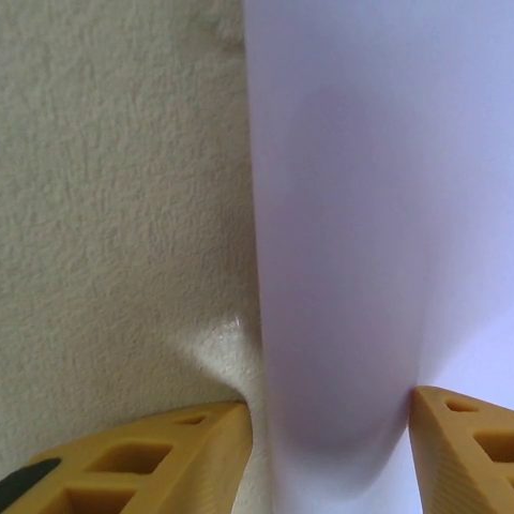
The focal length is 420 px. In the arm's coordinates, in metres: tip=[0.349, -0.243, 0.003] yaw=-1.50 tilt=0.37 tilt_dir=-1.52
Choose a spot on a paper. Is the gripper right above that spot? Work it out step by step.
Paper: pixel (427, 193)
Going straight down, the gripper lands at: (319, 406)
Gap right in the image ≈ 0.017 m
Gap up in the image ≈ 0.051 m
Image right, in the arm's axes = (cos(yaw), sin(yaw)) = (cos(-1.50), sin(-1.50)) = (0.071, -0.997)
Image up, in the arm's axes = (-sin(yaw), cos(yaw)) = (0.997, 0.071)
Move = gap right × image right + gap up × image up = 0.017 × (0.071, -0.997) + 0.051 × (0.997, 0.071) = (0.052, -0.013) m
Target = tip + move = (0.349, -0.243) + (0.052, -0.013) = (0.401, -0.256) m
Length of the move = √(0.052² + (-0.013)²) = 0.054 m
Lined up (within 0.02 m)? 0.054 ≥ 0.02, so no
